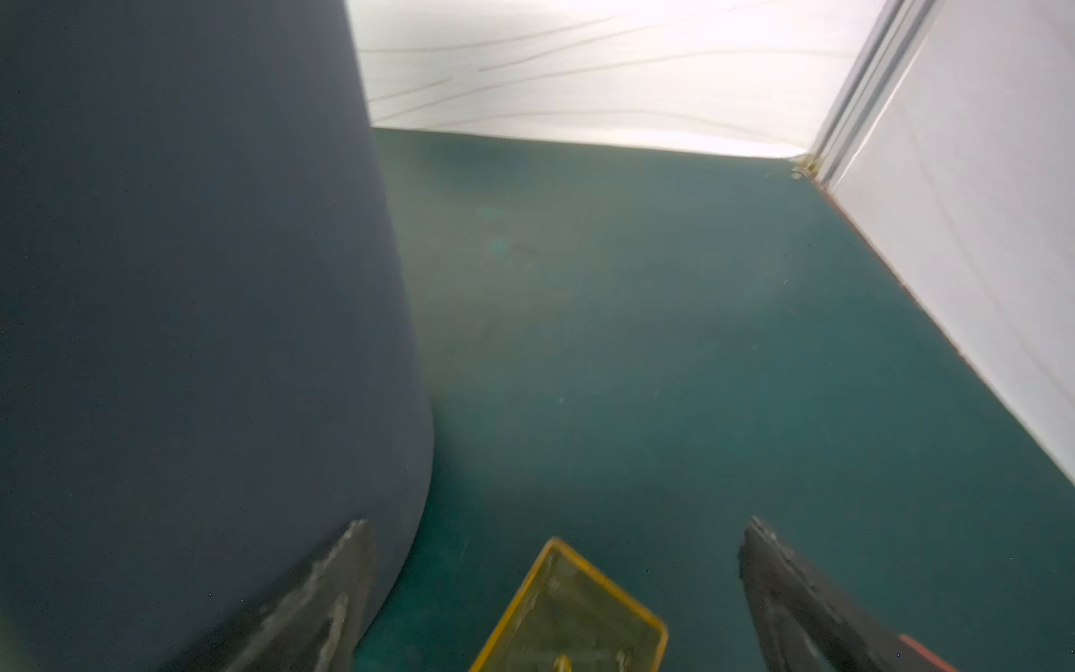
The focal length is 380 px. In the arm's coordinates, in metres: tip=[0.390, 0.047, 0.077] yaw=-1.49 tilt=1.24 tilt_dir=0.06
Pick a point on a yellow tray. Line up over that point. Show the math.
Yellow tray: pixel (567, 611)
Going straight down, the gripper lands at: (544, 592)
Offset right in the picture ~ 0.008 m
Offset up in the picture ~ -0.005 m
Picture right, in the arm's axes = (cos(yaw), sin(yaw)) = (cos(-1.49), sin(-1.49)) = (0.081, -0.997)
Picture up, in the arm's axes = (-sin(yaw), cos(yaw)) = (0.997, 0.081)
Move = offset right * picture right + offset up * picture up = 0.008 * (0.081, -0.997) + (-0.005) * (0.997, 0.081) = (-0.004, -0.008) m
Goal = tip + move = (0.390, 0.047) + (-0.004, -0.008) = (0.386, 0.039) m
Length of the move = sqrt((-0.004)**2 + (-0.008)**2) = 0.009 m
Lined up before the move (within 0.02 m)? 0.009 < 0.02, so yes
